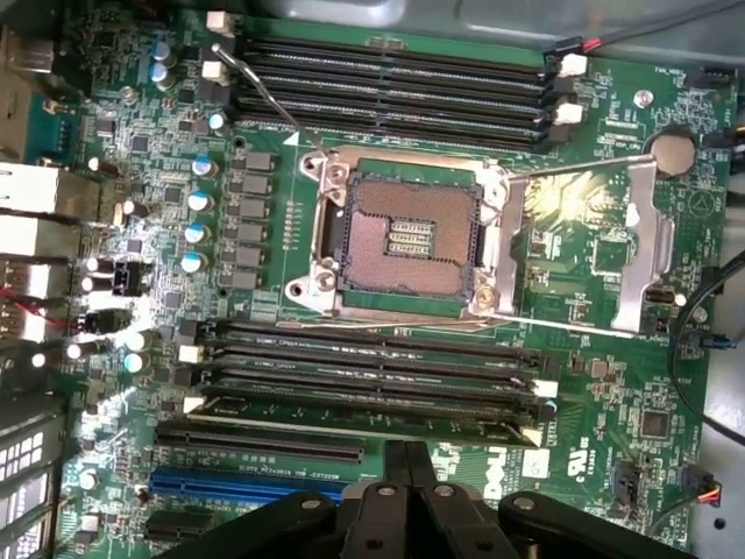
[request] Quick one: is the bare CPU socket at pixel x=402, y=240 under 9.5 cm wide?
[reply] Yes
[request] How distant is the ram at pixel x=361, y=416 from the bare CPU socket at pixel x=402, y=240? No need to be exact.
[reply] 8 cm
